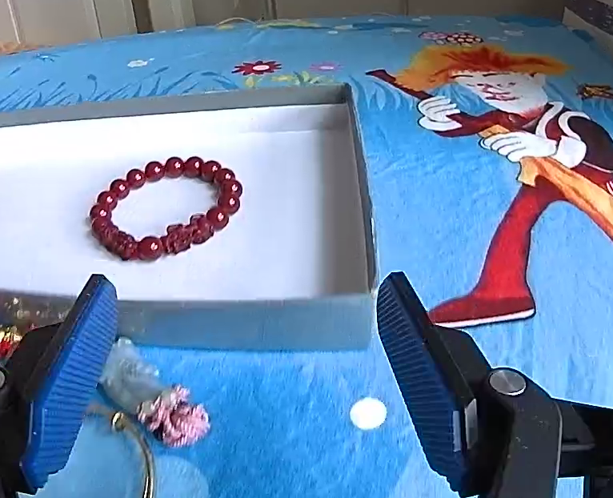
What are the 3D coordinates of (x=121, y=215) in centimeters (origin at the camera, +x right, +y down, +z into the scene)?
(-10.0, -1.6, 25.3)

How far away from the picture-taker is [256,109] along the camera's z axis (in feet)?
0.98

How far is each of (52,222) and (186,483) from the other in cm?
17.2

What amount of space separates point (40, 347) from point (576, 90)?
0.40 metres

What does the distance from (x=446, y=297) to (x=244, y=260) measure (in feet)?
0.30

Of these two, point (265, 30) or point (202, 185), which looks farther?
point (265, 30)

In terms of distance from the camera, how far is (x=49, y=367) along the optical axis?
7.7 cm

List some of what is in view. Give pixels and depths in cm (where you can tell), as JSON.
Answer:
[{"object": "shallow grey box", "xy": [364, 194], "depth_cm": 21.5}, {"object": "pink tassel", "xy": [176, 419], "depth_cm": 15.5}, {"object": "red bead bracelet", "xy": [166, 209]}]

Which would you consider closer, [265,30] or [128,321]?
[128,321]

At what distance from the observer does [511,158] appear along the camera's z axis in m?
0.28

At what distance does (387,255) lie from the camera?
227 mm

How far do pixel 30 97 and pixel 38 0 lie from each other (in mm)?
635

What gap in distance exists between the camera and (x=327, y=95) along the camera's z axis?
29.4cm

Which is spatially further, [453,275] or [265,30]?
[265,30]

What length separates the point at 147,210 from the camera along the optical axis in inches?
10.07

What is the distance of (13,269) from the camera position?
0.738 ft

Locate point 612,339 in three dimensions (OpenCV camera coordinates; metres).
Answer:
(0.128, 0.043, 0.176)

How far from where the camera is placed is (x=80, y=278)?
0.22 metres
